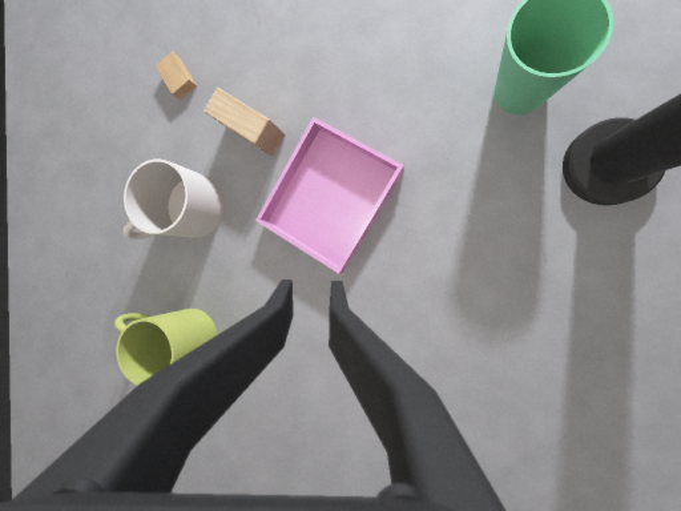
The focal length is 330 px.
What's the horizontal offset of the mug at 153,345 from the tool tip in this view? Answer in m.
0.245 metres left
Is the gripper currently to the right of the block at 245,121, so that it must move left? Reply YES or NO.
YES
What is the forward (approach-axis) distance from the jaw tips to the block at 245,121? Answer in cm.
32.0 centimetres
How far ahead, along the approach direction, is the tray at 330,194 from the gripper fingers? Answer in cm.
32.0 centimetres
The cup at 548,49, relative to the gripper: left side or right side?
right
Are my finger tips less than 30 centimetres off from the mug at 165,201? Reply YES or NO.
NO
